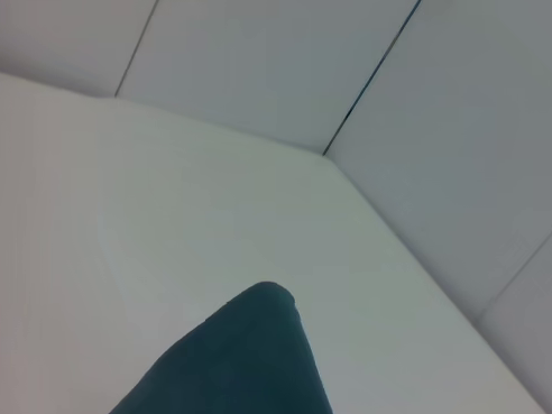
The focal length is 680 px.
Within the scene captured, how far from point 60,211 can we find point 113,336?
0.515 ft

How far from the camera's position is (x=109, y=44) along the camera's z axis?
857 millimetres

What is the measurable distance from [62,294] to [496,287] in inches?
22.56

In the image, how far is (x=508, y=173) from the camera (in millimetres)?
892

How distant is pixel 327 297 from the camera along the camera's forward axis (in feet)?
2.49

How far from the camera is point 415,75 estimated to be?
1.02 meters

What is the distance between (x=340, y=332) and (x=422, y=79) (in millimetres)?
463

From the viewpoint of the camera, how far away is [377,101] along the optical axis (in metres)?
1.08

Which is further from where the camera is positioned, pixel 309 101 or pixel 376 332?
pixel 309 101

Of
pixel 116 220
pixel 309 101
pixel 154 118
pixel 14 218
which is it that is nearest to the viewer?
pixel 14 218

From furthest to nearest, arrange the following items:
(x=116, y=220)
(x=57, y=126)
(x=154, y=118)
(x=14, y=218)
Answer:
(x=154, y=118) > (x=57, y=126) > (x=116, y=220) > (x=14, y=218)

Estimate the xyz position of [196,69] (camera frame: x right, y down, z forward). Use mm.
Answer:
(-108, -188, 934)

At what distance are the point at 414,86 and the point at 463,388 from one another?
1.532 feet

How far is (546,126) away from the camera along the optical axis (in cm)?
85.5

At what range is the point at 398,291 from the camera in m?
0.86

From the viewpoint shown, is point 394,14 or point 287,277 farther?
point 394,14

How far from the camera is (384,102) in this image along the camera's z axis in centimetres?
106.7

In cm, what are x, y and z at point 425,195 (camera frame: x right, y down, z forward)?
(21.6, -1.6, 99.1)

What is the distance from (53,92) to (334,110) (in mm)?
454

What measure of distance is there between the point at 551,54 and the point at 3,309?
0.69 meters

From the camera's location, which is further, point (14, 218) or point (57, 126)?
point (57, 126)

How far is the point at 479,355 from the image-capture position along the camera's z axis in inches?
32.81

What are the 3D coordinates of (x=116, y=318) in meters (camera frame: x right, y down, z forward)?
(-0.130, 0.091, 0.555)
